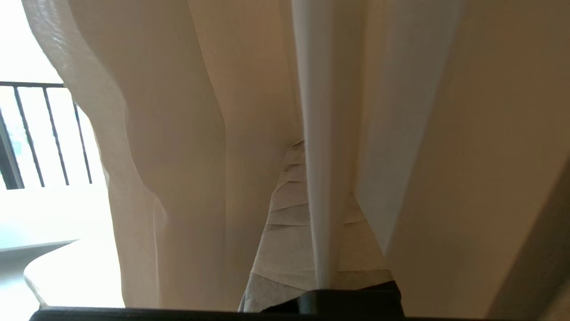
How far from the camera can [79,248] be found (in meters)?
1.34

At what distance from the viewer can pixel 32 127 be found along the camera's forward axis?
1.53 m

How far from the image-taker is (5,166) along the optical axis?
156.7 cm

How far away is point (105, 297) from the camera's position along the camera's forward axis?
113.5cm
